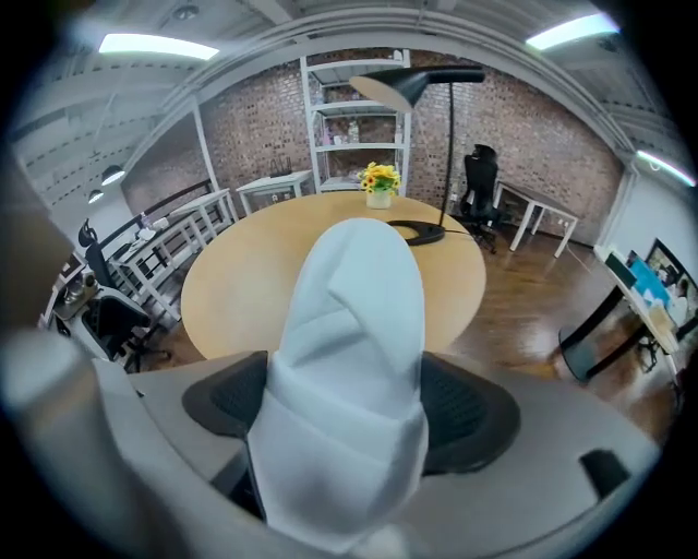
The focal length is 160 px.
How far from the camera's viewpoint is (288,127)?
193.4cm

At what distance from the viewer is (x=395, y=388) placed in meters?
0.09

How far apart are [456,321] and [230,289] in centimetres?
51.4

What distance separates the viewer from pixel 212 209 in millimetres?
2745

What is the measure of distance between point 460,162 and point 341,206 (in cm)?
252.0

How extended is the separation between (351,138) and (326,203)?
4.716 ft

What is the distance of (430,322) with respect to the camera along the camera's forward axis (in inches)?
10.70

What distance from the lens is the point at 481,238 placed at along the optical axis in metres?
2.01

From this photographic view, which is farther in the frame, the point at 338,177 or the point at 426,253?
the point at 338,177

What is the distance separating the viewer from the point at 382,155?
2086 millimetres

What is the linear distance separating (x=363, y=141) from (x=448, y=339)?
269.4 centimetres

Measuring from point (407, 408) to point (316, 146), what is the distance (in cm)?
215.0

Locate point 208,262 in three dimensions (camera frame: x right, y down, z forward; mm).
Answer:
(-487, -45, 484)

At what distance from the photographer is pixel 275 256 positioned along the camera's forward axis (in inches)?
18.49

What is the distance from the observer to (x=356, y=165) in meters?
2.23

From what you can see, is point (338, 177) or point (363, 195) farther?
point (338, 177)

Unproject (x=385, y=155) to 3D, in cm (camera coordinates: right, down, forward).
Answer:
(57.6, -175.9, 207.9)

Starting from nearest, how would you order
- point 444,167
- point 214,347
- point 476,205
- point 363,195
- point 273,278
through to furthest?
point 214,347, point 273,278, point 363,195, point 476,205, point 444,167

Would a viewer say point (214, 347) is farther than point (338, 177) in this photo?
No

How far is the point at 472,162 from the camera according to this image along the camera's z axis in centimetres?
139.4

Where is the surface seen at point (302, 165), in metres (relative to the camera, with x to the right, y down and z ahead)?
(-0.703, -1.766, 2.321)

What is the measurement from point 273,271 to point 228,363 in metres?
0.38

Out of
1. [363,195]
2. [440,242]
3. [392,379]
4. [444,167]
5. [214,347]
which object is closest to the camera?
[392,379]
